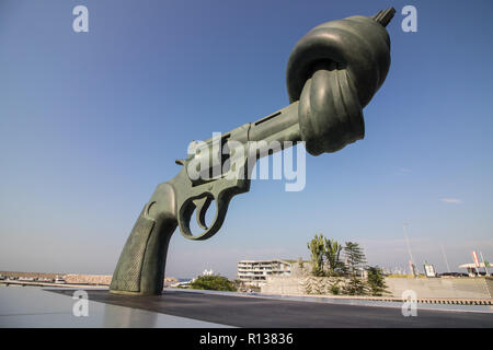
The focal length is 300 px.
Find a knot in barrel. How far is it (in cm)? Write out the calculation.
Pixel: (336, 80)
Edge pixels: (312, 153), (358, 16)
Size in the image = sqrt((358 - 312)**2 + (153 - 16)**2) = 145 px
Actual size ~ 93.9 cm
Depth = focal length * actual size / size in the image = 300 * 93.9 / 145 = 194.3 cm
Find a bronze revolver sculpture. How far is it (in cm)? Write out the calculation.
Pixel: (307, 118)
Edge pixels: (110, 287), (394, 11)
Size in the image = sqrt((394 - 110)**2 + (287 - 11)**2) = 396 px
Actual size ~ 275.3 cm
Depth = focal length * actual size / size in the image = 300 * 275.3 / 396 = 208.6 cm
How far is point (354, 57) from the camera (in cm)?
188.1
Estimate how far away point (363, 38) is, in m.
1.882
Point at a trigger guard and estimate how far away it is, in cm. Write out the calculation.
Pixel: (188, 213)
Edge pixels: (180, 226), (227, 209)
Size in the image = sqrt((227 - 180)**2 + (226 - 209)**2) = 50 px
Actual size ~ 48.2 cm
Depth = focal length * actual size / size in the image = 300 * 48.2 / 50 = 289.2 cm
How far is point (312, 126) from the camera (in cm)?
205.0
